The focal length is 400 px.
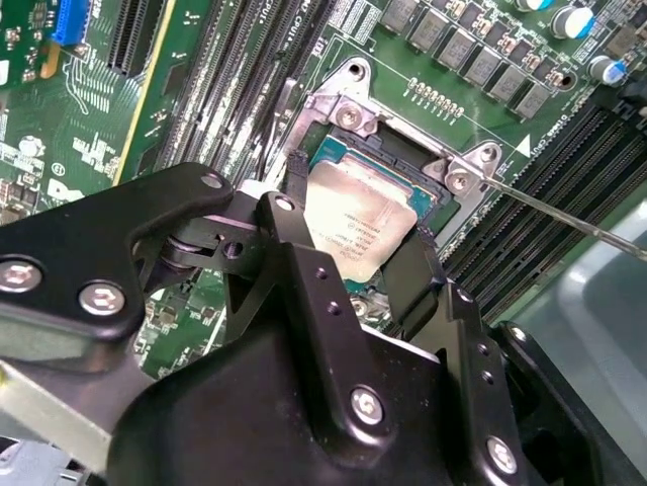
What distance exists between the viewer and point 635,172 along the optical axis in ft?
0.467

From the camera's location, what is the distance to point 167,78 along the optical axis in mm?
114

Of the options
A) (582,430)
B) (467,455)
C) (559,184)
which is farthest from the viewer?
(559,184)

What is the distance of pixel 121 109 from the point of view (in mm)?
142

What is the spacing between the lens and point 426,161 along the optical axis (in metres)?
0.146

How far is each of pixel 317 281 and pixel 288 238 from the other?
1.8 cm

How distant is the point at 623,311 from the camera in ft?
0.471

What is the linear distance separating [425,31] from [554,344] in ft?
0.423

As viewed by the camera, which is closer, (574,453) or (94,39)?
(574,453)

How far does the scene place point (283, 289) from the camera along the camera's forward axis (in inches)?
3.31

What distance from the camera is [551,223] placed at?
155 millimetres

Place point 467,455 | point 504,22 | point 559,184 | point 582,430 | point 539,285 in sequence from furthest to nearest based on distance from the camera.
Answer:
point 539,285
point 559,184
point 504,22
point 582,430
point 467,455

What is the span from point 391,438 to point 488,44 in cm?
12.0

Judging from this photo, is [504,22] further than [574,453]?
Yes

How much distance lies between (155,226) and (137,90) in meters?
0.081

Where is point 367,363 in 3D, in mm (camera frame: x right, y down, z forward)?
(8, 21, 70)

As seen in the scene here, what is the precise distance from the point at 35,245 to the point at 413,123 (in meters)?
0.117

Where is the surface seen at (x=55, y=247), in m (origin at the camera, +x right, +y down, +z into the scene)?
(-0.043, 0.001, 0.065)

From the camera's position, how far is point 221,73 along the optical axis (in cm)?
13.2

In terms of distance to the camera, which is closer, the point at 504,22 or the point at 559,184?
the point at 504,22

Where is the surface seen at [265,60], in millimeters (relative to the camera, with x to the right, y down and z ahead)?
(-18, -59, 130)

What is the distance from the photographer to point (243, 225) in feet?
0.338

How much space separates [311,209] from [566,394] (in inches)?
3.63
